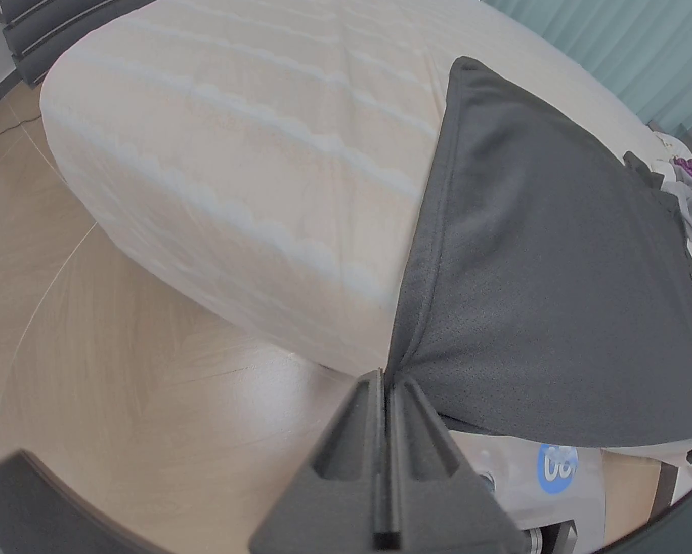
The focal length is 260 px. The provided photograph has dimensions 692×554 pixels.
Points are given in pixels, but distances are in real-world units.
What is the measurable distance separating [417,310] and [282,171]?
4.72 inches

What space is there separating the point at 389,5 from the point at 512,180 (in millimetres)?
429

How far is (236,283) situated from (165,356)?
41.4 centimetres

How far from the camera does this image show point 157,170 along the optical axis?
0.16m

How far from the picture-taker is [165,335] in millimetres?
497

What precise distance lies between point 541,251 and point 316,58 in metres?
0.28

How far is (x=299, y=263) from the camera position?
16.1 centimetres

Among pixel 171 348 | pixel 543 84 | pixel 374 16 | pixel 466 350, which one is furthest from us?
pixel 171 348

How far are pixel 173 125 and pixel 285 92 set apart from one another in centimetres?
9.3

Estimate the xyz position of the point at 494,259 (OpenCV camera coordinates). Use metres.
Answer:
(0.103, -0.011, 0.164)

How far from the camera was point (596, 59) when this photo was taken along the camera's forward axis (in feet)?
2.32

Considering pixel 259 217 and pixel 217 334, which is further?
pixel 217 334

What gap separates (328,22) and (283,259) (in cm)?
32.8

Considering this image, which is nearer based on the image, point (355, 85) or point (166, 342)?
point (355, 85)

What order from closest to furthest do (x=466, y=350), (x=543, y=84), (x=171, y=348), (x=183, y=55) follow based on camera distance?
(x=466, y=350)
(x=183, y=55)
(x=543, y=84)
(x=171, y=348)

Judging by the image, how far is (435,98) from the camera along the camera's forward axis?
0.22 m

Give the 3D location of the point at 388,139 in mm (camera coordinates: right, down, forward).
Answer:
(31, -108, 187)

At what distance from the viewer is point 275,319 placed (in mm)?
253

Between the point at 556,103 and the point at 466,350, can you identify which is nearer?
the point at 466,350

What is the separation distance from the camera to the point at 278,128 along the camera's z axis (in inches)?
6.74

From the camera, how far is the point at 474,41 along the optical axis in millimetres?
332

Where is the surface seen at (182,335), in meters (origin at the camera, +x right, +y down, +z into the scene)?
(-0.335, 0.125, 0.503)

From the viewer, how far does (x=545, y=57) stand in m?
0.46
